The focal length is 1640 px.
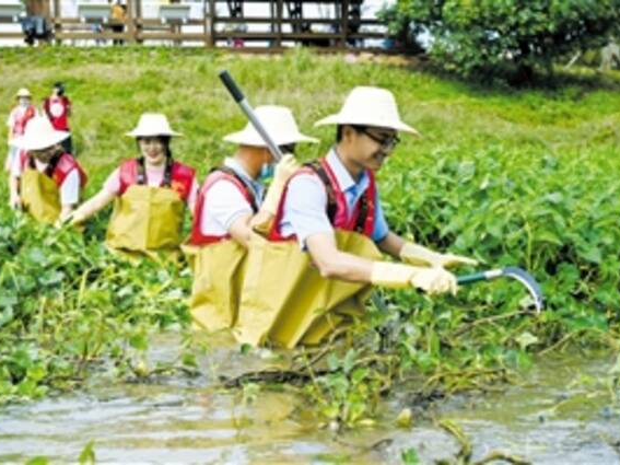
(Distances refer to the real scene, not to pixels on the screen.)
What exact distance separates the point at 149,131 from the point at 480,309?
3.13 m

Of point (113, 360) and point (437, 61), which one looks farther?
point (437, 61)

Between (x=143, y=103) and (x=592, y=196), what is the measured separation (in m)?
18.5

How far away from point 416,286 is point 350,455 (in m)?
1.02

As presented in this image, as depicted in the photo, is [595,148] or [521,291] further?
[595,148]

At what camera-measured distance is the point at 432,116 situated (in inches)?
1066

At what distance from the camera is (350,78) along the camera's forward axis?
3039 centimetres

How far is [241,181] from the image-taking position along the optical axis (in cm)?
878

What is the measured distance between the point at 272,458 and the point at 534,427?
115cm

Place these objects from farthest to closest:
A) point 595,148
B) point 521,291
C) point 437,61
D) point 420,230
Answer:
point 437,61, point 595,148, point 420,230, point 521,291

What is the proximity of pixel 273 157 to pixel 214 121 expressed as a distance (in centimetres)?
1717

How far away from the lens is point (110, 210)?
12054 mm

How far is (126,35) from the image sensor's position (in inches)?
1375

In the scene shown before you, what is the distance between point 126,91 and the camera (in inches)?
1142

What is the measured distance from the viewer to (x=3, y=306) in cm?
841

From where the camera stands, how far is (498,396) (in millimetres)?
6938

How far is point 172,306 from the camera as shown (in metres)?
9.34

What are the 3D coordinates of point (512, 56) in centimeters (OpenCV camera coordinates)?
(400, -348, 3239)

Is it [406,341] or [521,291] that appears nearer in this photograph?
[406,341]

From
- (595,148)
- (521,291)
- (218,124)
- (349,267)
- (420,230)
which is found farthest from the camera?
(218,124)

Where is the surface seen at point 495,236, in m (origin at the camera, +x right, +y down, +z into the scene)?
(1.01, 0.02, 8.88)

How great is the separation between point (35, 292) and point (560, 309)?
299cm

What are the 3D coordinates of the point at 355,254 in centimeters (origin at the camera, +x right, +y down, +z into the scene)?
(20, 10, 717)
